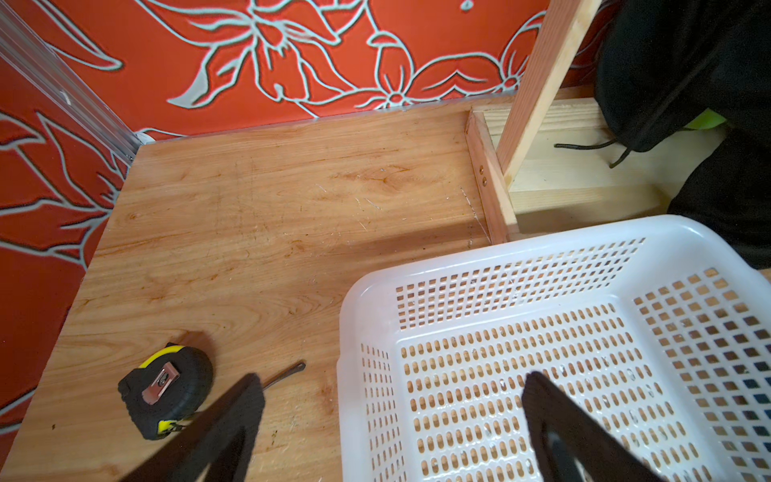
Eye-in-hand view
[INFO] TCP to the tape measure @ [164, 389] along tool axis: 10.8 centimetres
[INFO] TCP to the white basket @ [630, 307] along tool axis: 17.5 centimetres
[INFO] EE vertical move in image to aim at the tape measure @ [164, 389]: Down
[INFO] the tape measure @ [164, 389] L/R: Left
